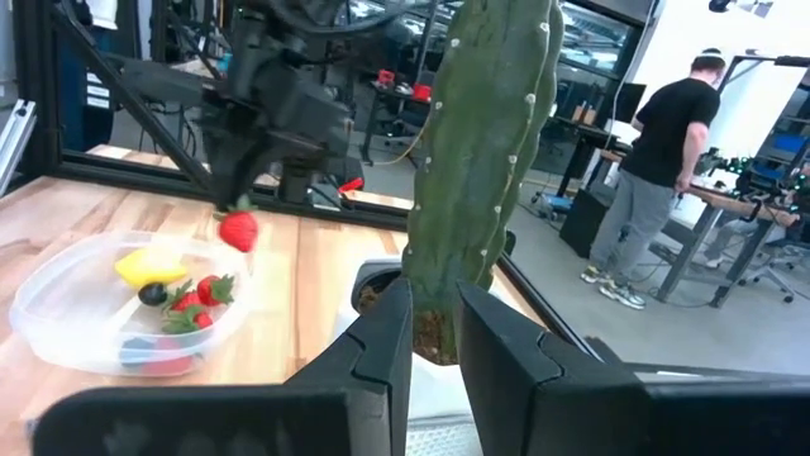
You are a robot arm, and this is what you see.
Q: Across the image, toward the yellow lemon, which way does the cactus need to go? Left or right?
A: Left
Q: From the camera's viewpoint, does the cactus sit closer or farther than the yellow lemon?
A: Closer
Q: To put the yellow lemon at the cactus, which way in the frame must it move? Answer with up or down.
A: Up
